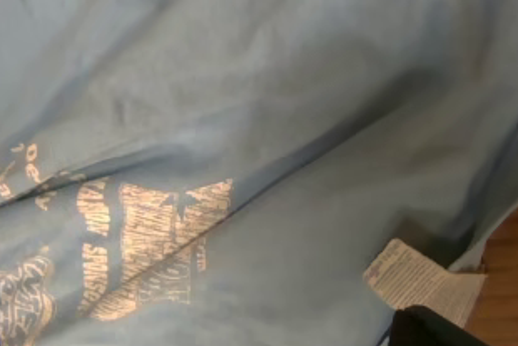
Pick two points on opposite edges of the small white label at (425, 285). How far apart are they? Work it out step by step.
Actual span ≈ 4.1 cm
Edges: (372, 264), (472, 305)
Span in pixels = √((472 - 372)² + (305 - 264)²) = 108 px
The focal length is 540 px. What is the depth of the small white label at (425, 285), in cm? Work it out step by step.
Distance from the camera = focal length × actual span / span in pixels = 540 × 4.1 / 108 = 20.5 cm
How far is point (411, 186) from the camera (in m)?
0.206
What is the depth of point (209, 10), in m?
0.218
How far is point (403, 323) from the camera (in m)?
0.090
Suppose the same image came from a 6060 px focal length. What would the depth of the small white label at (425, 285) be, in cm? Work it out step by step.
Distance from the camera = focal length × actual span / span in pixels = 6060 × 4.1 / 108 = 230.1 cm
